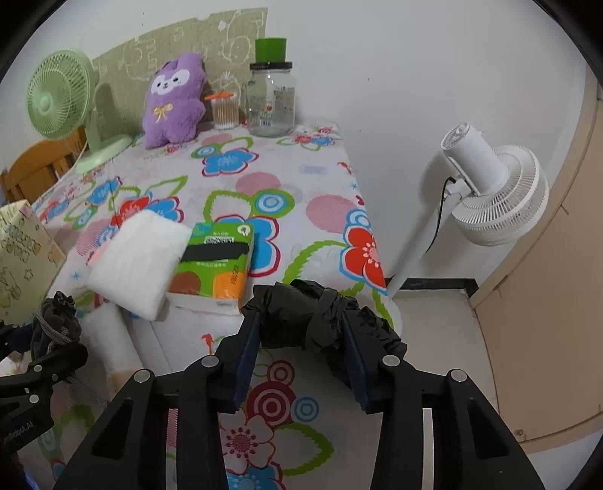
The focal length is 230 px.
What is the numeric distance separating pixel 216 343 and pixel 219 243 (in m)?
0.073

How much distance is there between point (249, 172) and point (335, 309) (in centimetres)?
23.2

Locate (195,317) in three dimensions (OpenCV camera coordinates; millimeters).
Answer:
(-76, 43, 153)

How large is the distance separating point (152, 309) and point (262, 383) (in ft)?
0.300

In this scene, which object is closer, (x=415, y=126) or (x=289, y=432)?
(x=289, y=432)

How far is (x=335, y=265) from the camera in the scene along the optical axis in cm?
19.2

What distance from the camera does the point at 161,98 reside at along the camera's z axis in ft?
1.002

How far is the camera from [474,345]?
0.855 metres

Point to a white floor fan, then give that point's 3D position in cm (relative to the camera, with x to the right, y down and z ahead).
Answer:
[490,189], at (41.2, -15.0, 35.9)

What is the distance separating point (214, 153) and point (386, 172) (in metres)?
0.451

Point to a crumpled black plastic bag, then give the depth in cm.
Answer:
(305, 320), 11.3 cm

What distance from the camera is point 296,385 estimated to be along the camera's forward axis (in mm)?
128

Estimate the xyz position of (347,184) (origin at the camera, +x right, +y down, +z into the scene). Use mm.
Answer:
(59, -93, 277)

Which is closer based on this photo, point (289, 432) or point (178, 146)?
point (289, 432)

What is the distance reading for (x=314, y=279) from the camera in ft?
0.595

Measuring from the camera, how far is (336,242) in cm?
20.9

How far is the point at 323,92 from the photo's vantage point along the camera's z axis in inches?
16.47

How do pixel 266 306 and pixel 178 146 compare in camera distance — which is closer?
pixel 266 306

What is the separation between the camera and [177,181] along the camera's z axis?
271mm

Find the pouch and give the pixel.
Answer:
(57,320)
